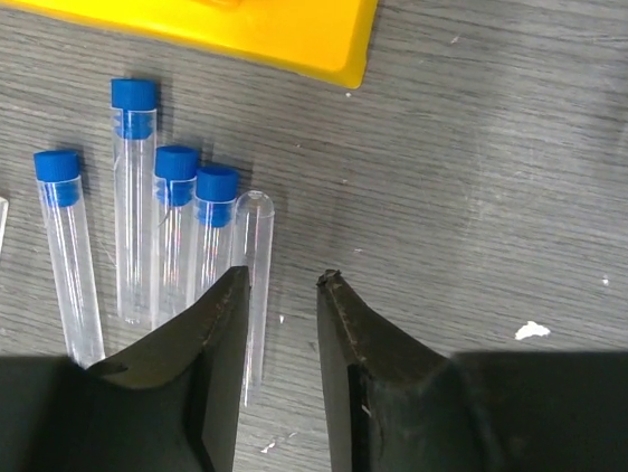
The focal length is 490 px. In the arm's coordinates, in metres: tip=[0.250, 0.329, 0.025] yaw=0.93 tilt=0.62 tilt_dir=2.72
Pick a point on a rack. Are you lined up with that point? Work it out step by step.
Rack: at (314, 13)
Going straight down, the gripper lands at: (287, 263)
Gap right in the image ≈ 0.010 m
Gap up in the image ≈ 0.075 m
Image right, in the arm's axes = (cos(yaw), sin(yaw)) = (cos(0.93), sin(0.93)) = (0.598, 0.802)
Image up, in the arm's axes = (-sin(yaw), cos(yaw)) = (-0.802, 0.598)
Move = gap right · image right + gap up · image up = 0.010 · (0.598, 0.802) + 0.075 · (-0.802, 0.598) = (-0.054, 0.053) m
New position = tip + move = (0.250, 0.329) + (-0.054, 0.053) = (0.196, 0.382) m
Distance to move = √((-0.054)² + 0.053²) = 0.076 m
Lined up (within 0.02 m)? 0.076 ≥ 0.02, so no
